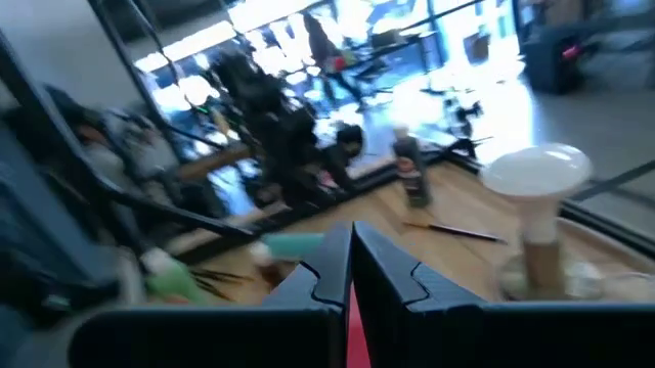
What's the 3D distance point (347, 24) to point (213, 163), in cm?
About 299.4 centimeters apart.
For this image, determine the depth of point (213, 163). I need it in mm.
About 1726 millimeters.
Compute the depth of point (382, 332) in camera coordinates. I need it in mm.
Maybe 73 millimeters.
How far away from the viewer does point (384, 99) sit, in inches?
I'd say 162.9 inches.
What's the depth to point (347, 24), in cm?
About 397.1 centimeters from the camera.
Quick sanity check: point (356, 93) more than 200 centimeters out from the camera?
yes
